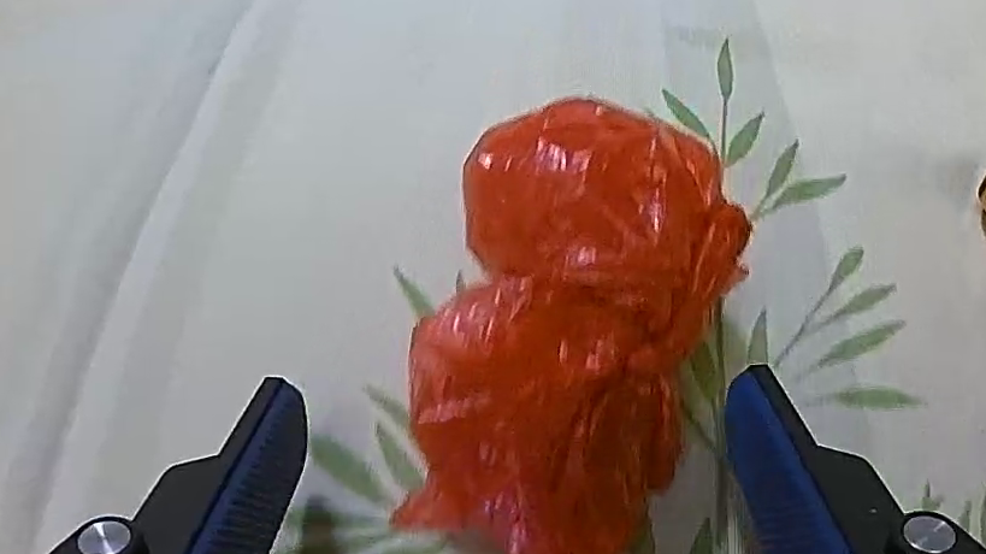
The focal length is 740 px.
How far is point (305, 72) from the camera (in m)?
0.196
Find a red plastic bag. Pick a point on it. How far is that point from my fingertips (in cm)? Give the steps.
Where the fingertips would meet: pixel (514, 395), depth ~ 13.1 cm
Red plastic bag: pixel (601, 222), depth ~ 10.8 cm
Ahead = object depth - fingertip depth = 10.8 - 13.1 = -2.3 cm
Right of the fingertips ~ 1.3 cm
Down from the fingertips ~ -3.2 cm
Straight-line distance = sqrt(ahead**2 + right**2 + down**2) = sqrt((-2.3)**2 + 1.3**2 + (-3.2)**2) = 4.1 cm
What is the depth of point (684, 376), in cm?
13.7
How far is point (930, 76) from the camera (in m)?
0.195
